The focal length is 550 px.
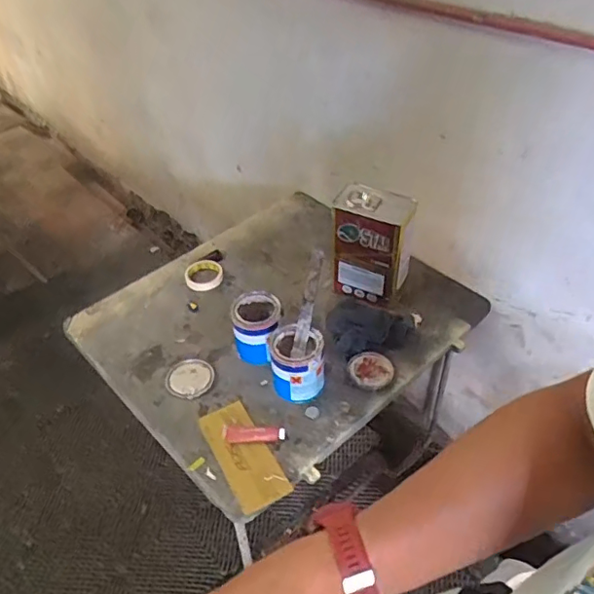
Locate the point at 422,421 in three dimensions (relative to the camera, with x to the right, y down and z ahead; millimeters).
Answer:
(416, 413, 1831)

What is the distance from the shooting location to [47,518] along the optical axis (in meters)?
1.60

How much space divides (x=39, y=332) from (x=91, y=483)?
75.5cm

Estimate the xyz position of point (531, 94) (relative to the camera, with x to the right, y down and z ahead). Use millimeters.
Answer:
(386, -333, 909)

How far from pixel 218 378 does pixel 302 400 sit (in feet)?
0.62

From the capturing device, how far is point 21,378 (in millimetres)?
2136

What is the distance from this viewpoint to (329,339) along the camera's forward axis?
120.6 centimetres

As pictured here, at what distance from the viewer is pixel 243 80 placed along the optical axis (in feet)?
4.91

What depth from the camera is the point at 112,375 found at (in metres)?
1.18

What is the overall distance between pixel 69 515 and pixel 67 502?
0.04m

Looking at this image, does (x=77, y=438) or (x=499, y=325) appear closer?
(x=499, y=325)

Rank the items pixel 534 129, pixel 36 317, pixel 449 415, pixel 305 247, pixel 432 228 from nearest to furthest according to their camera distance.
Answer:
pixel 534 129 → pixel 432 228 → pixel 305 247 → pixel 449 415 → pixel 36 317

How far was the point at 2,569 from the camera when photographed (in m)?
1.51

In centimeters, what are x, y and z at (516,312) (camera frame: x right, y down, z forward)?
(50.1, 3.4, 125.6)

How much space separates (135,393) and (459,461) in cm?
85.5

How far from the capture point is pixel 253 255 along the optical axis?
144.2cm

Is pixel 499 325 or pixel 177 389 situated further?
pixel 499 325

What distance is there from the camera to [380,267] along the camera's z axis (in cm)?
121.5

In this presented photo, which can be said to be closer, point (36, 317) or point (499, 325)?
point (499, 325)

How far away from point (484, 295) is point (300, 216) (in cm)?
54.0

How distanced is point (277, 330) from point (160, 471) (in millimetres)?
829

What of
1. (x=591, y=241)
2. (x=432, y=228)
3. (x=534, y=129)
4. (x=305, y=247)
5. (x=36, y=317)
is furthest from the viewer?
(x=36, y=317)

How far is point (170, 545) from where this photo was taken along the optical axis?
152.5 centimetres
